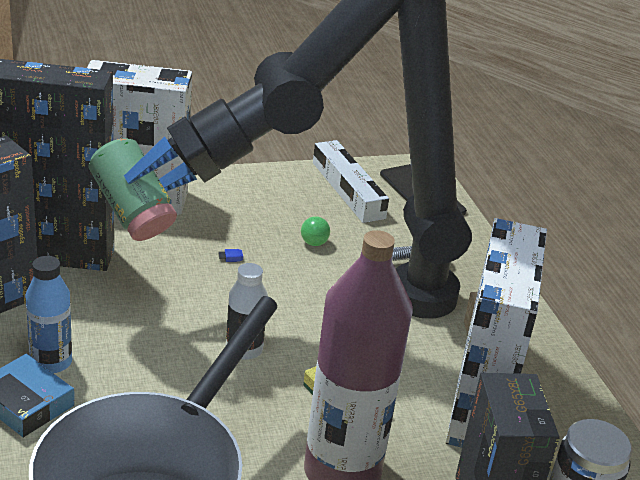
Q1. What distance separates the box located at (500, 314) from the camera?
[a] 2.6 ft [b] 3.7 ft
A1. [b]

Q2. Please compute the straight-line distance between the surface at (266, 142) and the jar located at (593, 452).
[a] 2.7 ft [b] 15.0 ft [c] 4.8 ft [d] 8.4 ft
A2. [d]

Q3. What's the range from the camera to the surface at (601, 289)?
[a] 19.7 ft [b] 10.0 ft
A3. [b]

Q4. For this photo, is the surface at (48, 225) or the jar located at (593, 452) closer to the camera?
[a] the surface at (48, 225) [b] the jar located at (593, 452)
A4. [b]

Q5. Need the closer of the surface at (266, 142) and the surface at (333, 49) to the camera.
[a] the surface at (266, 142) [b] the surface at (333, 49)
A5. [b]

